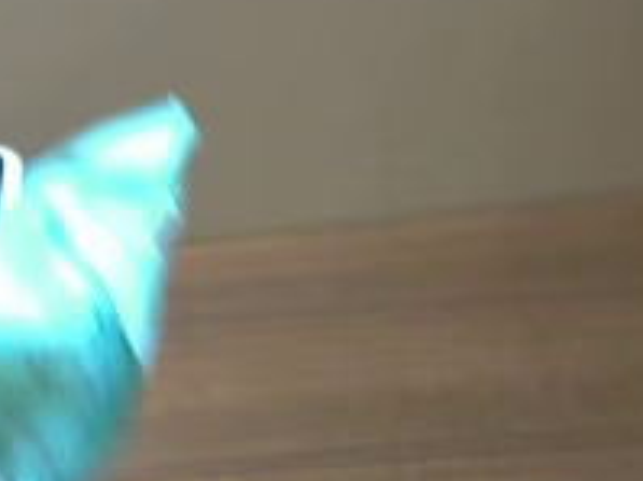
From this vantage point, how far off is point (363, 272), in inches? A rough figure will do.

around 23 inches

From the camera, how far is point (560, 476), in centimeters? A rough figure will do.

around 40 centimeters

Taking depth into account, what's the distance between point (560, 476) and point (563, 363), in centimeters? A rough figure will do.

around 8 centimeters

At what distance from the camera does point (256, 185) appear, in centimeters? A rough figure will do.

around 63 centimeters

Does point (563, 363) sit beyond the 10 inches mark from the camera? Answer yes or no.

yes

